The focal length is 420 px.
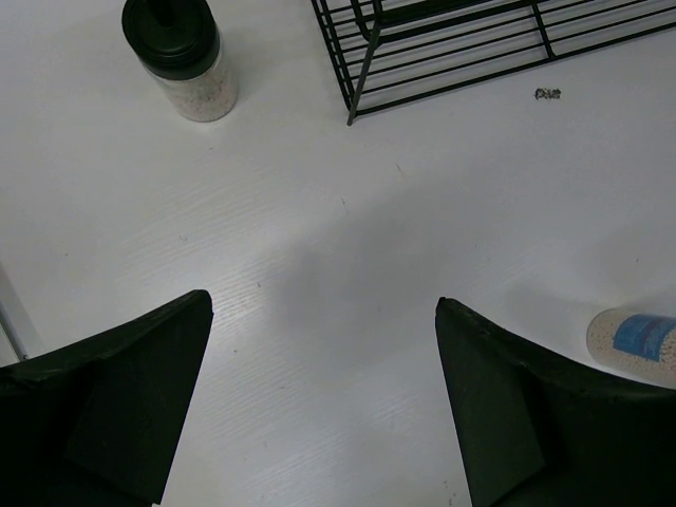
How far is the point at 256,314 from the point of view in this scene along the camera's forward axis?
389 mm

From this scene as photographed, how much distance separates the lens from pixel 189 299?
13.6cm

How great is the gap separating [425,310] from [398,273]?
0.145ft

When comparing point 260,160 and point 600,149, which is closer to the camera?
point 260,160

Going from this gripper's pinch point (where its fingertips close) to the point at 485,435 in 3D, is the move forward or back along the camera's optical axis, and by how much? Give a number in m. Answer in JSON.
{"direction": "back", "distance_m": 0.050}

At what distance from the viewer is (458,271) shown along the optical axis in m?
0.407

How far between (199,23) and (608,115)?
40.3 centimetres

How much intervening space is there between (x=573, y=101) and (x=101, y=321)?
50.9cm

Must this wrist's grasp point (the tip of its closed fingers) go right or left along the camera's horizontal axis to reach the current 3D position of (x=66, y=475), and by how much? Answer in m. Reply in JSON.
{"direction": "left", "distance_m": 0.043}

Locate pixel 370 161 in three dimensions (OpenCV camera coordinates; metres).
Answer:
(0.031, -0.093, 0.402)

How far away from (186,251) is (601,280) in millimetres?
412

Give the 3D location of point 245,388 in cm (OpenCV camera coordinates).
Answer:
(-8.6, 12.2, 38.6)

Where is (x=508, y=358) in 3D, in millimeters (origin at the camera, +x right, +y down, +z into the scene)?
(36, 22, 88)

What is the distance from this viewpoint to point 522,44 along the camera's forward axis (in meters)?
0.417

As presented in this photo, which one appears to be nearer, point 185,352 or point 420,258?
point 185,352

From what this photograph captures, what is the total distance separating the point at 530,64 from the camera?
1.364 ft

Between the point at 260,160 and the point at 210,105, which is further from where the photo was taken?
the point at 260,160

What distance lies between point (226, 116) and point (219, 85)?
54 millimetres

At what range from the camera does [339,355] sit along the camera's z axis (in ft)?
1.294

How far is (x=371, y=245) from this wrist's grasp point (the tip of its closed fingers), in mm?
255

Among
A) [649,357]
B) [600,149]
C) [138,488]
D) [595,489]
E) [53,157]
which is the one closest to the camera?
[595,489]

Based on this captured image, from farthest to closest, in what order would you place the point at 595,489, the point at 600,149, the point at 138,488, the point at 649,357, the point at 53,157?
the point at 600,149, the point at 53,157, the point at 649,357, the point at 138,488, the point at 595,489

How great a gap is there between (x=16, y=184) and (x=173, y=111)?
0.156 meters

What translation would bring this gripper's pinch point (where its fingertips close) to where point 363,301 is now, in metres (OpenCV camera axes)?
(0.031, 0.026, 0.248)

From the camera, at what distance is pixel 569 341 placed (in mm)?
415

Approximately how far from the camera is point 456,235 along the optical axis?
0.408 metres

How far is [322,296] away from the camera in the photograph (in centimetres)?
39.5
